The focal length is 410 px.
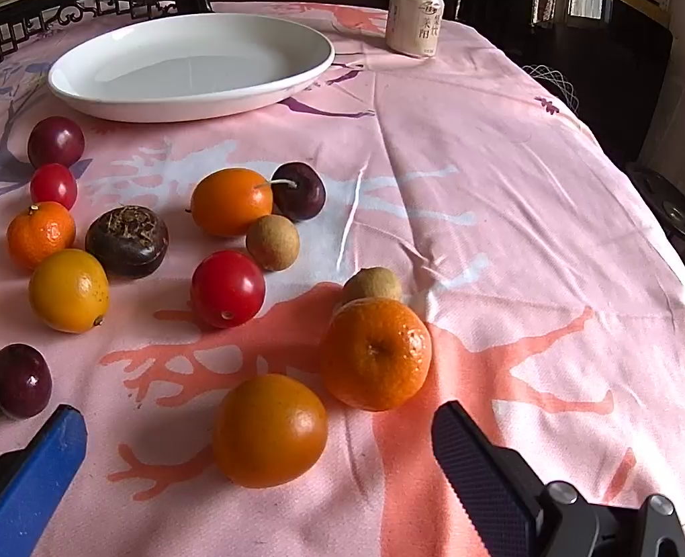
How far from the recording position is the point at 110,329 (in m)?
0.158

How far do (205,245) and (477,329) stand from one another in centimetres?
13.8

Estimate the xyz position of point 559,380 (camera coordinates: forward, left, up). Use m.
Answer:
(0.175, -0.107, -0.047)

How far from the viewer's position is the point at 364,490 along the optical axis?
13.3cm

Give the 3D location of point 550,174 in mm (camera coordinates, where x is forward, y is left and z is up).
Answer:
(295, -170, 82)

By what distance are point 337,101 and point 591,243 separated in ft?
0.742

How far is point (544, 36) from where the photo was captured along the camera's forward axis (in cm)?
195.2

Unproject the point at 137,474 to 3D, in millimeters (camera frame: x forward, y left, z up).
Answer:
(122, 70, -70)

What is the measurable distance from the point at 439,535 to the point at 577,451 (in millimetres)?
77

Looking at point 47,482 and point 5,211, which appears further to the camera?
point 5,211

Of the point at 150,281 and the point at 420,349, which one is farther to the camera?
the point at 150,281

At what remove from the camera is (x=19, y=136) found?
0.810ft

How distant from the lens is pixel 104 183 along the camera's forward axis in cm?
22.1

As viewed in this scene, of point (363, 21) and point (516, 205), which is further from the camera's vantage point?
point (363, 21)

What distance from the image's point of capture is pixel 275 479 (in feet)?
0.374

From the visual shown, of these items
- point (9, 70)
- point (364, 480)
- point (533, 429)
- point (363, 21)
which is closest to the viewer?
point (364, 480)

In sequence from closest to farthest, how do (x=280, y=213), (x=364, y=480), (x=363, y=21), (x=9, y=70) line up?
(x=364, y=480), (x=280, y=213), (x=9, y=70), (x=363, y=21)

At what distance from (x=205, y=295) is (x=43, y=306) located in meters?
0.069

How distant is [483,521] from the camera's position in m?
0.081

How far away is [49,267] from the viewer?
138mm

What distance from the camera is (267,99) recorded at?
273 mm

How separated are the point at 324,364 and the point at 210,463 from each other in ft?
0.178

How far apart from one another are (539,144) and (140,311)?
340 millimetres
